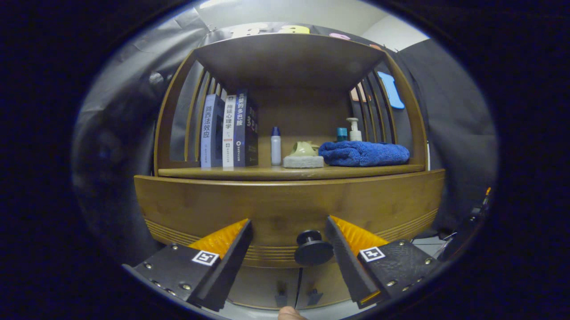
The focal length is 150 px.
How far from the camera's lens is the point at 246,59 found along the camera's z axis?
324 millimetres

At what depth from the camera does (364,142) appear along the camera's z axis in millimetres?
261

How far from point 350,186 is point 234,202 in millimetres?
135

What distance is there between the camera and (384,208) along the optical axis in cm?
16.4

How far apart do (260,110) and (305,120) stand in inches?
7.56

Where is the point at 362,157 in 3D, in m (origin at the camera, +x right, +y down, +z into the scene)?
(0.135, -0.019, 0.239)

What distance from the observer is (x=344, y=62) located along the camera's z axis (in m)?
0.330

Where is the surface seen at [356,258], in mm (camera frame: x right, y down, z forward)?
(44, 68, 67)

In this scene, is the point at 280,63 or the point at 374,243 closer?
the point at 374,243

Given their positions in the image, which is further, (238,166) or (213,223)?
(238,166)

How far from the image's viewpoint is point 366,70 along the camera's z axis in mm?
345

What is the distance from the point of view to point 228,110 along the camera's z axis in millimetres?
391

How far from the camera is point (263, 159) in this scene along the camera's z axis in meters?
0.556

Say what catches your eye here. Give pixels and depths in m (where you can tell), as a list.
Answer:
- wooden cabinet (187, 199): 0.154 m
- grey sponge-like block (303, 160): 0.266 m
- blue cap (275, 131): 0.475 m
- tabletop (222, 173)
- white pump bottle (354, 130): 0.480 m
- drawer (285, 208): 0.157 m

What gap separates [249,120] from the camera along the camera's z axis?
43.3 centimetres

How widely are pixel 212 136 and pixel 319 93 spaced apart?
0.494 metres

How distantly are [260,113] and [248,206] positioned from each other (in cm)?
50.8
